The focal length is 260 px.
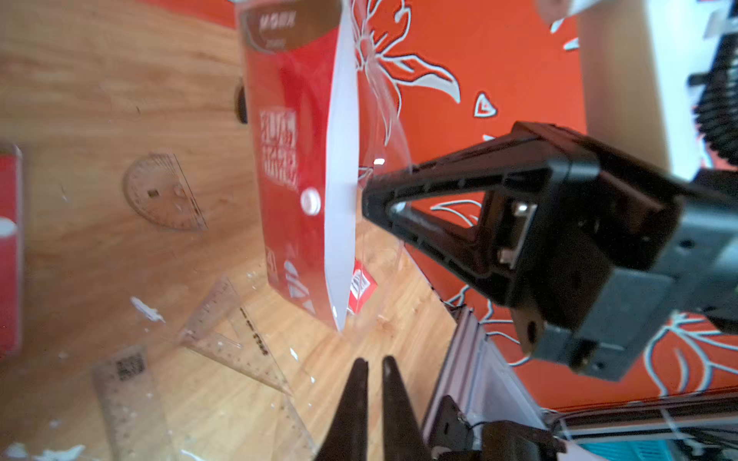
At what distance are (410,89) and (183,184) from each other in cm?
41.0

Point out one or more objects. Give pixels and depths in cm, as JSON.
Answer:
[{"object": "pouch", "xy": [304, 159], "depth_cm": 12.6}]

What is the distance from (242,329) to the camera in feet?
0.86

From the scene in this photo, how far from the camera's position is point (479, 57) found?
0.43 m

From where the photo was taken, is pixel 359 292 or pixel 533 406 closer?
pixel 359 292

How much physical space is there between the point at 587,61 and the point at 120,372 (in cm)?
33.7

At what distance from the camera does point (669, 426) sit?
41.8 cm

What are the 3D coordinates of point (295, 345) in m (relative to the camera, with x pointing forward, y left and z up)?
(0.288, 0.087, -0.128)

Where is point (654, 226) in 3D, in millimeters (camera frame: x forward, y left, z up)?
(76, -83, -1)

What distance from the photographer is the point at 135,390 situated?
0.639 ft

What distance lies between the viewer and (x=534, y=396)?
0.56 meters

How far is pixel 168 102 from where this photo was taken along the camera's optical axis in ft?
1.10

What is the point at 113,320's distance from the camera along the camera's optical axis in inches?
8.10

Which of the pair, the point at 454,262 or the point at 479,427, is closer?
the point at 454,262

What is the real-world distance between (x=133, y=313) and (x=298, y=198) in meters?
0.20

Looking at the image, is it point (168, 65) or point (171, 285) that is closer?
point (171, 285)

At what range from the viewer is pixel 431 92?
487mm

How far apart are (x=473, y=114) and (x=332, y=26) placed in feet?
1.38
